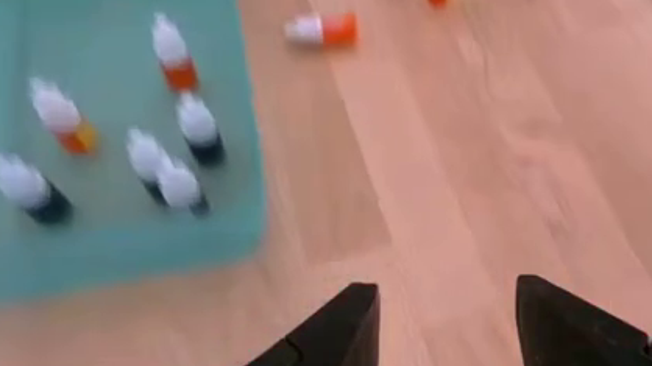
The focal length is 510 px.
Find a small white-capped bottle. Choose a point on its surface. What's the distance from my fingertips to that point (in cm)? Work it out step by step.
Where the fingertips would meet: pixel (449, 295), depth ≈ 10.9 cm
Small white-capped bottle: pixel (25, 187), depth ≈ 24.0 cm
Ahead = object depth - fingertip depth = 24.0 - 10.9 = 13.1 cm
Right of the fingertips ≈ -19.1 cm
Down from the fingertips ≈ -2.9 cm
Straight-line distance = √(ahead² + right² + down²) = √(13.1² + (-19.1)² + (-2.9)²) = 23.3 cm
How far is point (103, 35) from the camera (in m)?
0.335
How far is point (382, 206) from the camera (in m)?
0.295
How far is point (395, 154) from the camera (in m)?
0.314
